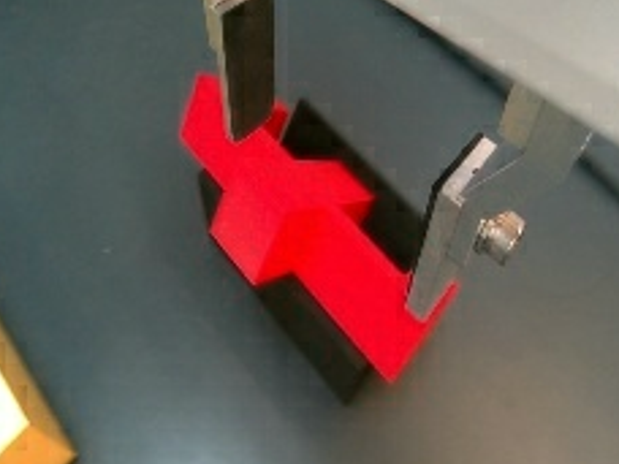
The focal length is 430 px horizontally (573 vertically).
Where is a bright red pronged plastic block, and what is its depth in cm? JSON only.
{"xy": [278, 215], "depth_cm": 17.8}
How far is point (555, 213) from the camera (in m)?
0.30
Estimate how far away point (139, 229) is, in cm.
27.8
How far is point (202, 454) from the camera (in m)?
0.23
